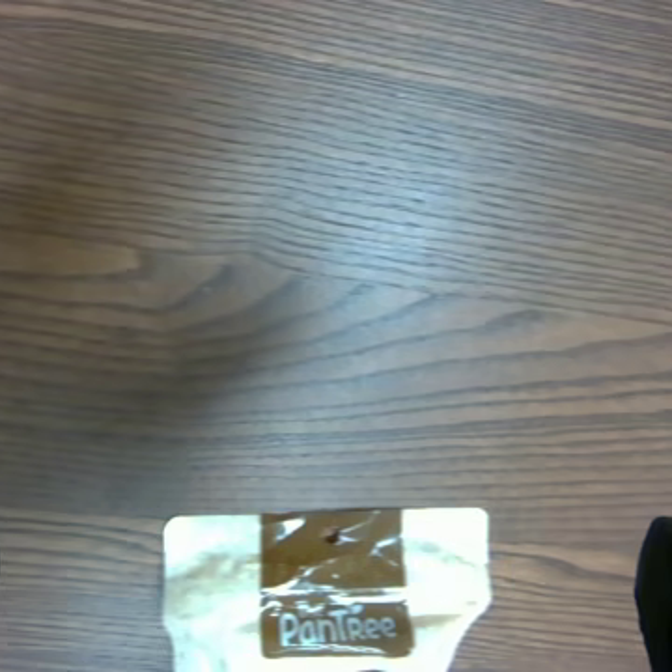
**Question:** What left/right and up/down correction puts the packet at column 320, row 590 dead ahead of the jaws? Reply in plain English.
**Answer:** 1cm to the right and 16cm down, then it's aligned.

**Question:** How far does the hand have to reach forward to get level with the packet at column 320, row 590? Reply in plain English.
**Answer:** 13cm more.

